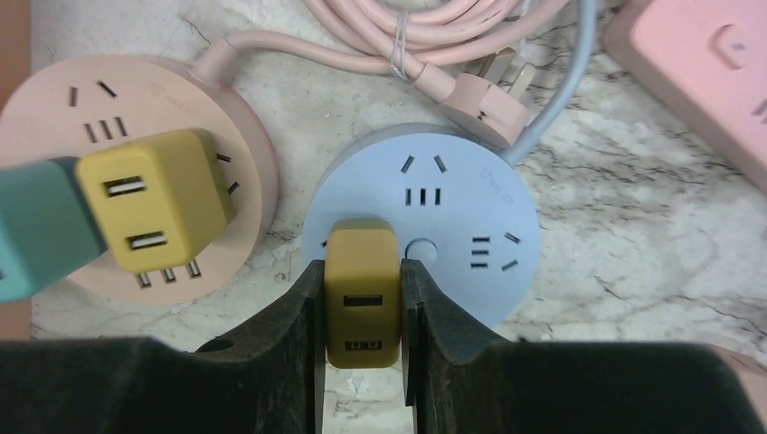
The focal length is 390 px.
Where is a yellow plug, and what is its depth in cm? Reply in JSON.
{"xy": [153, 184], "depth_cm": 11.6}
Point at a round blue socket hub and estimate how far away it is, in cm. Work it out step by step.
Pixel: (416, 178)
Edges: (324, 178), (538, 252)
Size in the image = √((538 − 324)² + (252 − 178)²) = 226 px
Actual size ≈ 10.0 cm
Distance from the camera = focal length × actual size / size in the image = 390 × 10.0 / 226 = 17.3 cm
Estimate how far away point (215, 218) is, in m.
0.14
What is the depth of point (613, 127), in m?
0.19
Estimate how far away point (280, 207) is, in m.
0.20
